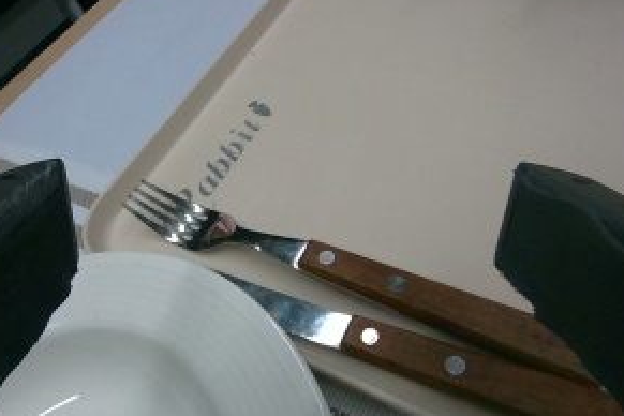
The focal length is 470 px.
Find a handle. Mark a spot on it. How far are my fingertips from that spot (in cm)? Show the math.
Where the fingertips would meet: at (294, 207), depth ~ 11.2 cm
Handle: at (573, 408), depth ~ 12.2 cm
Forward = object depth - fingertip depth = 12.2 - 11.2 = 1.0 cm
Right of the fingertips ~ 7.5 cm
Down from the fingertips ~ 5.4 cm
Distance = sqrt(forward**2 + right**2 + down**2) = sqrt(1.0**2 + 7.5**2 + 5.4**2) = 9.3 cm
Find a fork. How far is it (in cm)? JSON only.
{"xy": [194, 226], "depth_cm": 23.2}
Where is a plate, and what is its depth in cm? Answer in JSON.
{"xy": [164, 372], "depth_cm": 16.7}
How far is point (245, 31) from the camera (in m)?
0.323
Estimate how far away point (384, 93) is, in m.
0.248
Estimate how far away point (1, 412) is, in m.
0.188
